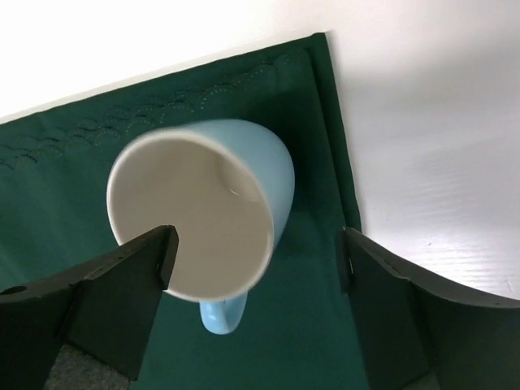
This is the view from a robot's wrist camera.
gripper lateral delta to the cloth located at [295, 340]: right 0.029 meters
the cloth located at [295, 340] z distance from camera: 0.265 meters
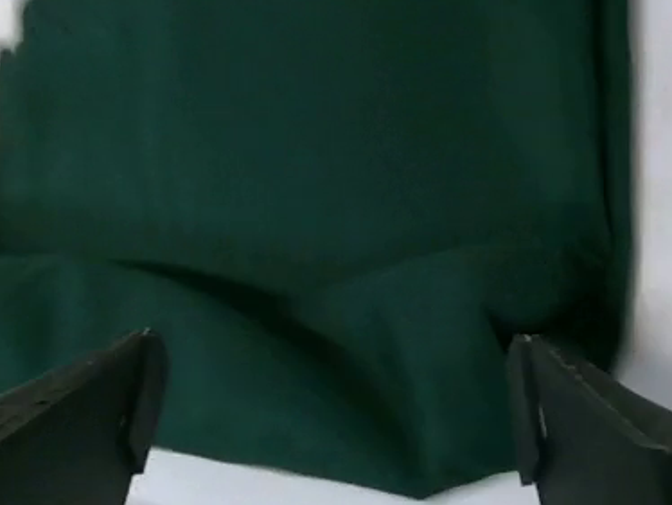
gripper lateral delta to the cloth located at [311, 142]: left 0.021 meters
the cloth located at [311, 142] z distance from camera: 0.368 meters
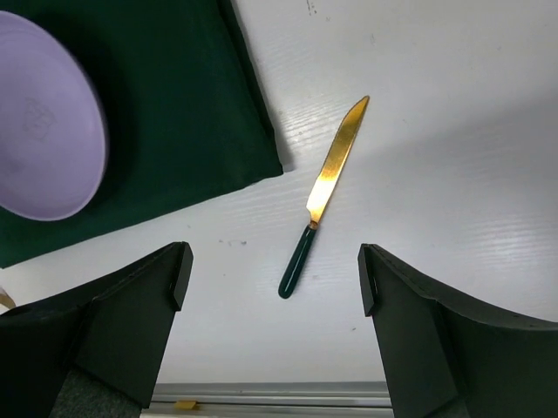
gripper lateral delta to the cloth located at [167, 65]: left 0.102 meters
the knife located at [336, 158] z distance from camera: 0.280 meters
